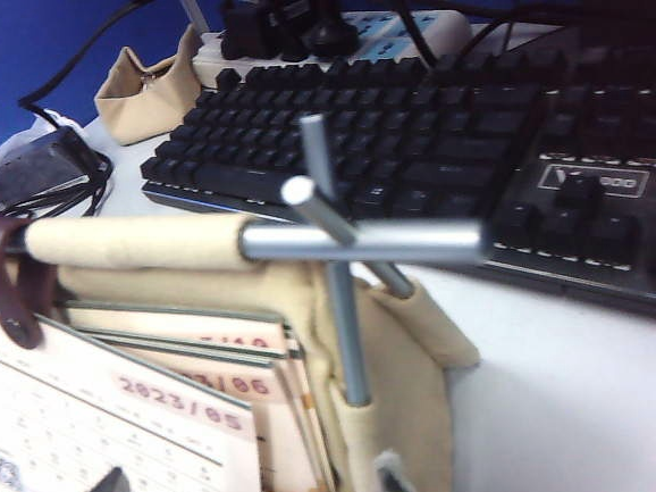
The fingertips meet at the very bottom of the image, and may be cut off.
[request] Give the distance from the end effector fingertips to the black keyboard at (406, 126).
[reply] 249 millimeters
